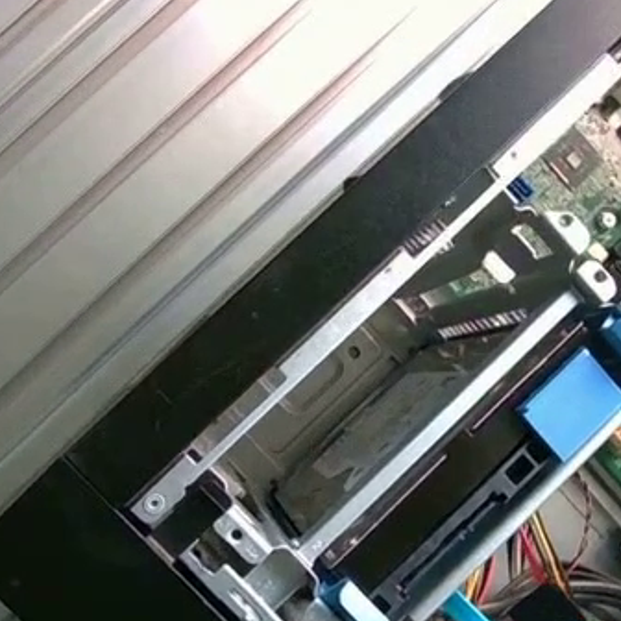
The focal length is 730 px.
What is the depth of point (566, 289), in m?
0.204
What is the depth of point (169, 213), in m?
0.349
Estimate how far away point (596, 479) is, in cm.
36.1
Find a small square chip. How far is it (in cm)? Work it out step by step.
Pixel: (572, 158)
Endpoints: (556, 176), (589, 143)
Size in pixels = sqrt((589 - 556)^2 + (176 - 143)^2) = 47 px
Physical size: about 2.3 cm
Depth = focal length * physical size / size in pixels = 730 * 2.3 / 47 = 35.7 cm
